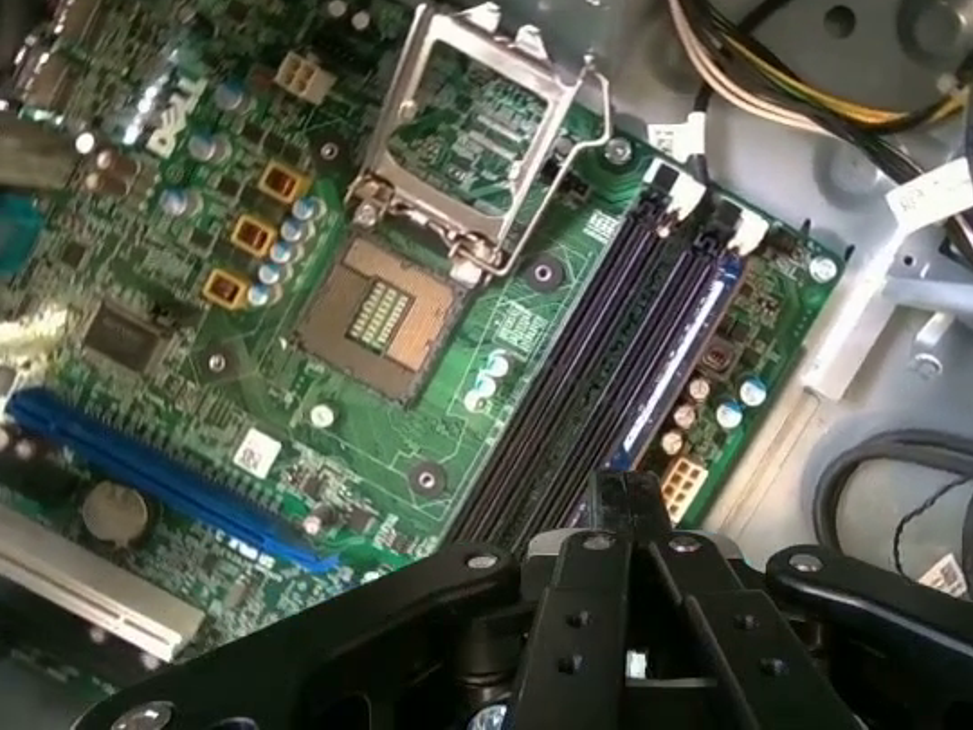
1. To get the ram at column 682, row 350 over to the open processor socket at column 386, row 305, would it have to go right or left in the image?
left
2. Is the open processor socket at column 386, row 305 more than 2 cm wide? (Y/N)
Y
